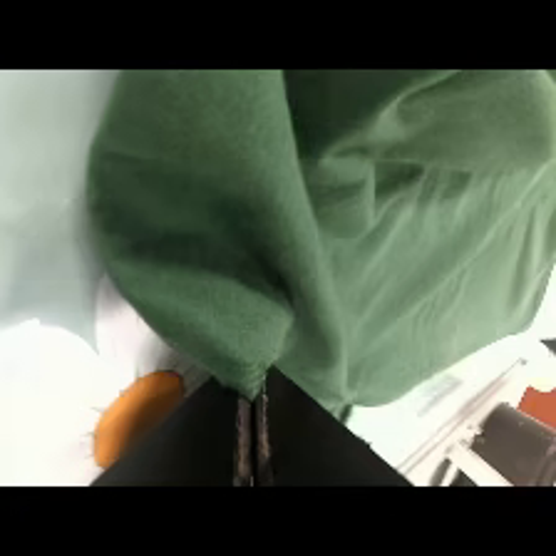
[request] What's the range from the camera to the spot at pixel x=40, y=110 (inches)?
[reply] approximately 5.0 in
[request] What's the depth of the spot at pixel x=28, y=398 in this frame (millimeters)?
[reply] approximately 161 mm
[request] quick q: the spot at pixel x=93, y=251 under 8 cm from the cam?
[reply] nope
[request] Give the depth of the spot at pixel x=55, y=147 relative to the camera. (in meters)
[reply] approximately 0.135 m
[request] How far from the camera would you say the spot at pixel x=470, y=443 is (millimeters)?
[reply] approximately 711 mm
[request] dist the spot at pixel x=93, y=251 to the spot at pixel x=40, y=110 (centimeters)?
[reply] approximately 4.0 cm
